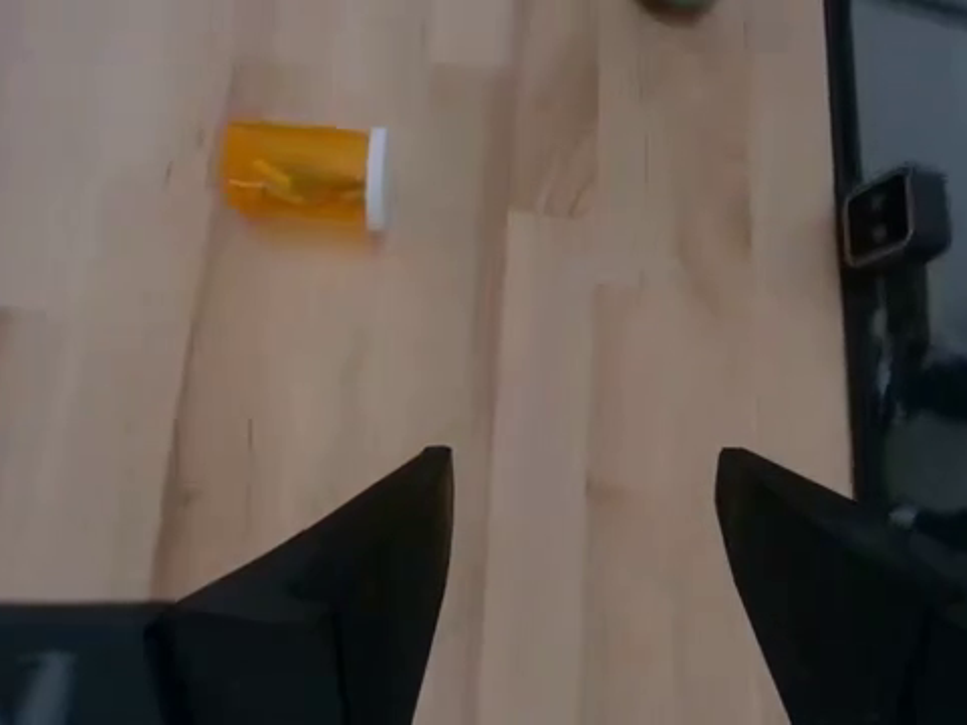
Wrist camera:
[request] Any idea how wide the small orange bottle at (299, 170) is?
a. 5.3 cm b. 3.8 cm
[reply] b
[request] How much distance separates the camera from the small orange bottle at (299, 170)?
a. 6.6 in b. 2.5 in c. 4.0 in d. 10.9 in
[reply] d
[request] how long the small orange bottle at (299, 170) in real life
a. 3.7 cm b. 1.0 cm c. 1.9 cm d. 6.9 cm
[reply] d
